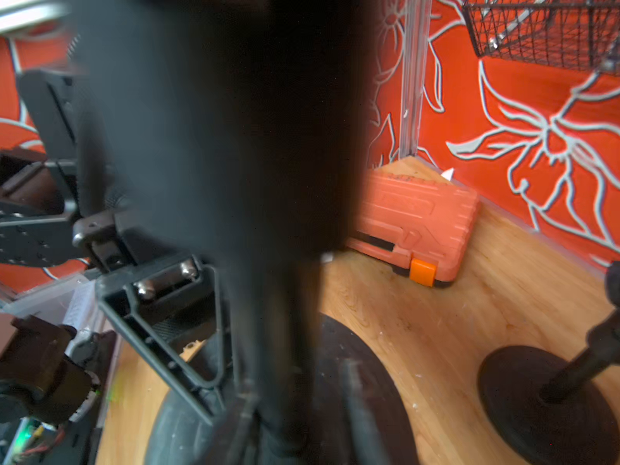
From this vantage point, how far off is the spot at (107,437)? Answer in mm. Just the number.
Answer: 346
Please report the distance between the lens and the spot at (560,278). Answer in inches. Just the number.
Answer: 15.2
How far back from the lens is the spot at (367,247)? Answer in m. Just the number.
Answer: 0.446
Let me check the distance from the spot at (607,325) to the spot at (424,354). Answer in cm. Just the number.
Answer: 19.1
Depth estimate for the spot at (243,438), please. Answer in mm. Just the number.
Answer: 63
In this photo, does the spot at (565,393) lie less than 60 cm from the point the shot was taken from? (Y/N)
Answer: Y.
